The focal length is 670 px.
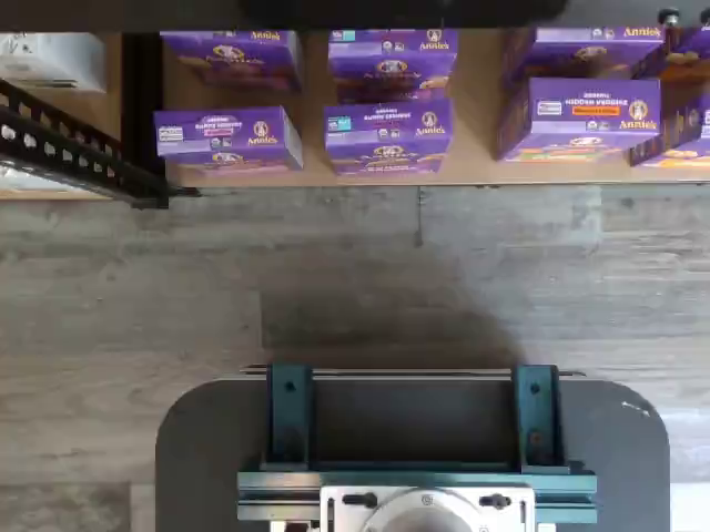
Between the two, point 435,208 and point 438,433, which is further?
point 435,208

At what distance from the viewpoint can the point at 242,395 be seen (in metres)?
0.678

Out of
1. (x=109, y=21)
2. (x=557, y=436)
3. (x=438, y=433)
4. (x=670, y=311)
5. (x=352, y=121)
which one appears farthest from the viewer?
(x=670, y=311)

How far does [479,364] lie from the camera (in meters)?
1.014

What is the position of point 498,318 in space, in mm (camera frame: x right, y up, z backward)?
(203, -61, -1012)

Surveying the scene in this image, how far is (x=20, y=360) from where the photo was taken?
1.048m

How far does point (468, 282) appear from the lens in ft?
3.326

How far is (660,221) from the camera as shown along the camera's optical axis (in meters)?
1.001

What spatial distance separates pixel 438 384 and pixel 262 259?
1.441ft

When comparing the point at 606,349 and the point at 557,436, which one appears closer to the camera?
the point at 557,436

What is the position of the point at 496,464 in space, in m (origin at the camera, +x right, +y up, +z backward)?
(0.125, -0.177, -0.636)

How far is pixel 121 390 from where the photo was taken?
40.91 inches

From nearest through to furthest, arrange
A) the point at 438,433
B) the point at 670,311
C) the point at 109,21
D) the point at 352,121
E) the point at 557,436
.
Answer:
the point at 109,21, the point at 557,436, the point at 438,433, the point at 352,121, the point at 670,311

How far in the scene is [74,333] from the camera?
104.2 cm

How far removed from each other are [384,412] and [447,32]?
407mm

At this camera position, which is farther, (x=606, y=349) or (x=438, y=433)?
(x=606, y=349)

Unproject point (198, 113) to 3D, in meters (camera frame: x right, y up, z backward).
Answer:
(-0.181, 0.179, -0.729)

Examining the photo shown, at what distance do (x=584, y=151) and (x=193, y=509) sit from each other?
2.029ft

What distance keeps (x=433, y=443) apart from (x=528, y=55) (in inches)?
17.41

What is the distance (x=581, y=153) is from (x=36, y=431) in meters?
0.903

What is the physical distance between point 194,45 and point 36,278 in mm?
499

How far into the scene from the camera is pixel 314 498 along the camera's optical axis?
2.017ft

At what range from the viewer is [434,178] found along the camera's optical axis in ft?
3.096
